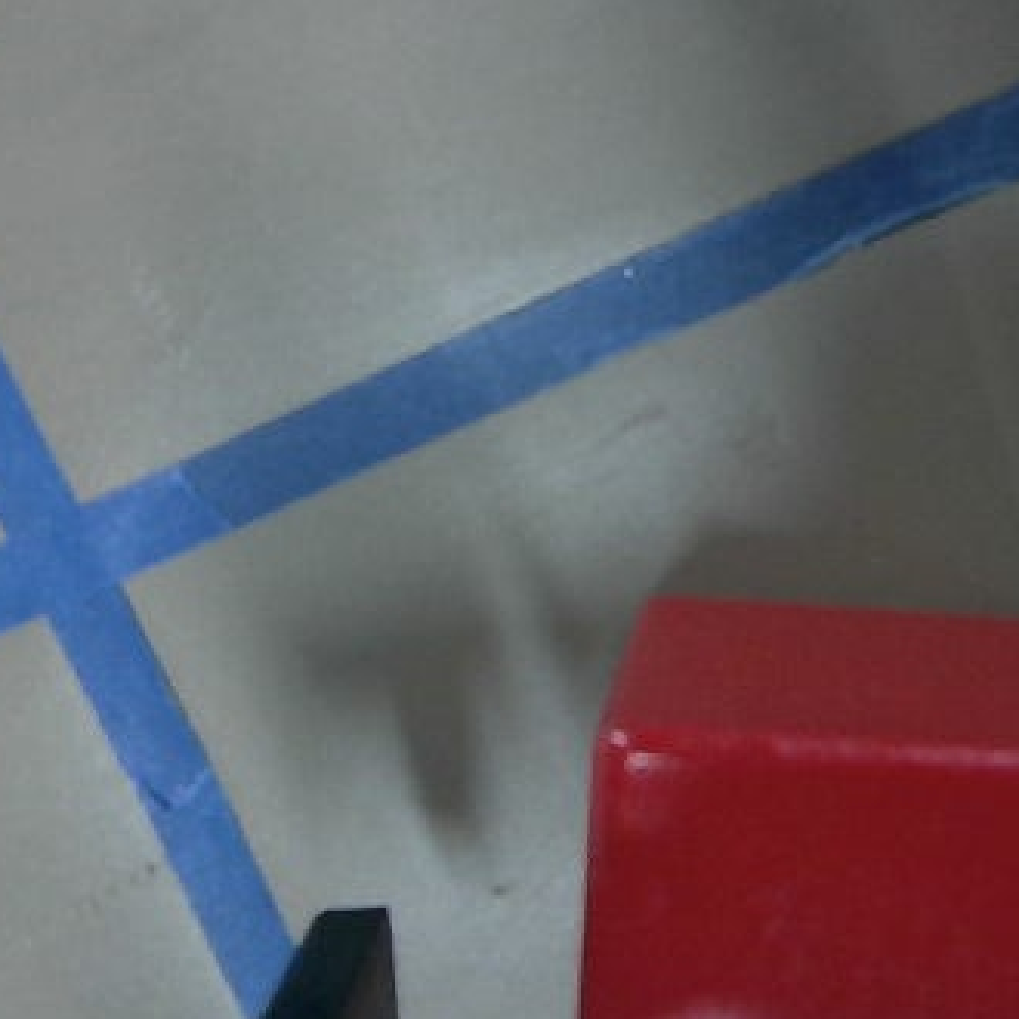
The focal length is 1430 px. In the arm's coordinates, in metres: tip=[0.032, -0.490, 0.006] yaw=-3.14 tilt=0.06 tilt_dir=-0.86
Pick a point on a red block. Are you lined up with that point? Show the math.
Red block: at (881, 893)
Where the gripper would land: (817, 932)
Error right in the picture ≈ 0.004 m
Error up in the picture ≈ 0.020 m
Picture right, in the arm's axes = (cos(yaw), sin(yaw)) = (cos(-3.14), sin(-3.14)) = (-1.000, -0.002)
Picture up, in the arm's axes = (-sin(yaw), cos(yaw)) = (0.002, -1.000)
Move = error right × picture right + error up × picture up = 0.004 × (-1.000, -0.002) + 0.020 × (0.002, -1.000) = (-0.004, -0.020) m
Goal = tip + move = (0.032, -0.490) + (-0.004, -0.020) = (0.028, -0.510) m
Distance to move = √((-0.004)² + (-0.020)²) = 0.02040 m
Lined up (within 0.02 m)? 0.02040 ≥ 0.02, so no
